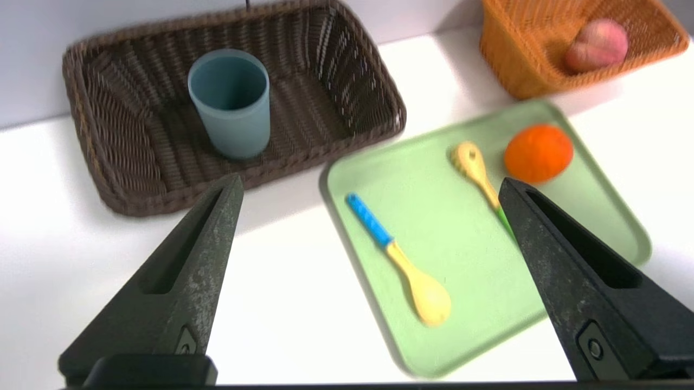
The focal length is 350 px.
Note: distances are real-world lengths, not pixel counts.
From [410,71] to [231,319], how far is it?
422mm

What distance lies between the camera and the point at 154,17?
13.78 inches

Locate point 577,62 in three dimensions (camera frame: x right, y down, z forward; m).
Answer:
(0.354, -0.207, 0.530)

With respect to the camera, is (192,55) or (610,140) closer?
(192,55)

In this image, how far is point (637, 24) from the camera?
55.7 cm

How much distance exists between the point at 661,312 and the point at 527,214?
1.67 inches

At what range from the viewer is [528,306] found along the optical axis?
0.411m

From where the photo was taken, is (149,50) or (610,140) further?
(610,140)

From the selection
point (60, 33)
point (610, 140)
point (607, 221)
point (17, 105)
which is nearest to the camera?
point (60, 33)

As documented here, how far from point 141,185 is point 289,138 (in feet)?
0.575

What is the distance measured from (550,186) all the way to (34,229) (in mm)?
626

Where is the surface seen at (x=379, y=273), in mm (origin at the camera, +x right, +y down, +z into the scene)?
(37, 87, 399)

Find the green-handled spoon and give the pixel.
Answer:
[475, 167]

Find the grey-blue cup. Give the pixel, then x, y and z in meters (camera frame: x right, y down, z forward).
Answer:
(230, 101), at (-0.130, -0.107, 0.389)

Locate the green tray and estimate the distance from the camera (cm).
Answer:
[461,232], 43.4 cm

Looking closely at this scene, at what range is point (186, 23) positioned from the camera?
35.7 centimetres

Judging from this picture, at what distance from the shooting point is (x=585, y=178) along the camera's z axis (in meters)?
0.496

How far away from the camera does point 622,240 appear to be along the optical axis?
0.464 meters

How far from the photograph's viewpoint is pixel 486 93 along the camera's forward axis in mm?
535

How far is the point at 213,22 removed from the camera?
36.3 cm

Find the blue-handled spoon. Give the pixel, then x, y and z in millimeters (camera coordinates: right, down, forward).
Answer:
(401, 260), at (62, 72, 398)
